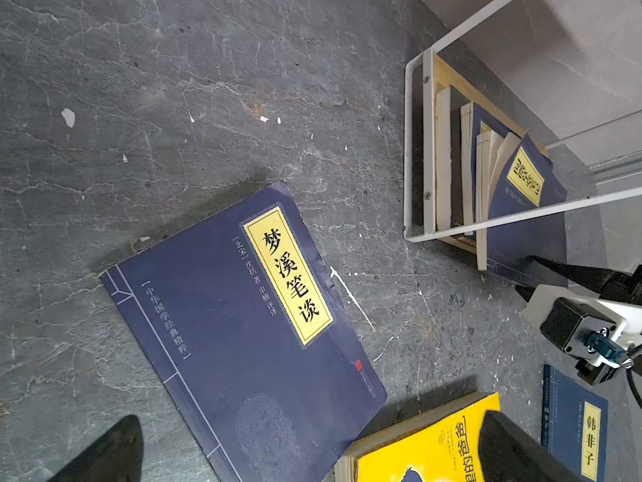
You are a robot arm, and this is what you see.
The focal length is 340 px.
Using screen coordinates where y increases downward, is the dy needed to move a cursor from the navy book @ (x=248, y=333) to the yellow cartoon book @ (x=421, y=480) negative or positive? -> Positive
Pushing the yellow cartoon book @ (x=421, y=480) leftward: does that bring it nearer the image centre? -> Yes
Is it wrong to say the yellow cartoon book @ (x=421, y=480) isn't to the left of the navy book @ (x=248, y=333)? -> No
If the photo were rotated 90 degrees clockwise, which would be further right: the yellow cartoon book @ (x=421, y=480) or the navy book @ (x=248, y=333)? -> The navy book
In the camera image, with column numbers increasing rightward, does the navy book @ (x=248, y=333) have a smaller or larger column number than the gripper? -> Smaller
